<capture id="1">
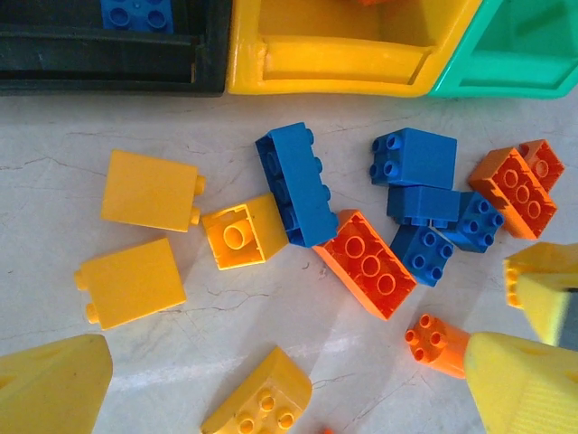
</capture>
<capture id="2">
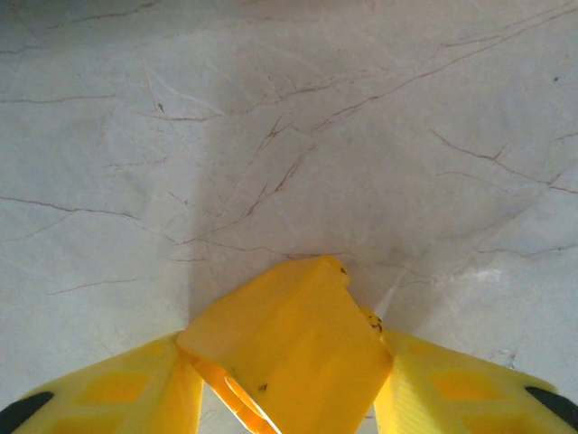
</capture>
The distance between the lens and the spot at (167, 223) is 8.4 centimeters.
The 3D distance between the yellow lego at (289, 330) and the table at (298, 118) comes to 4.4 centimeters.
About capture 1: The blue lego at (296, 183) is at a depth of 18.4 centimeters.
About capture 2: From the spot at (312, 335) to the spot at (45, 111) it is 7.4 centimeters.
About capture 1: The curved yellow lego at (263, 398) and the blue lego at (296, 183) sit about 11.6 centimeters from each other.
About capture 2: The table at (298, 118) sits 7.7 centimeters from the camera.
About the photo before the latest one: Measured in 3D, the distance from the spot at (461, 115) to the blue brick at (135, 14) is 22.1 centimeters.
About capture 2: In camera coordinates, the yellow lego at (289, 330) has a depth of 6.5 centimeters.
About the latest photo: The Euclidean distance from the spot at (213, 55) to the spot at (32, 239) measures 6.2 centimeters.
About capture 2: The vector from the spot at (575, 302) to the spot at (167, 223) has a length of 10.3 centimeters.
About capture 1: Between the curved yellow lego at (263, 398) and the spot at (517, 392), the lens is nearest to the spot at (517, 392).
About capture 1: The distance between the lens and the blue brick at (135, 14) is 16.5 centimeters.
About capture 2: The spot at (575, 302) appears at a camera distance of 8.8 centimeters.
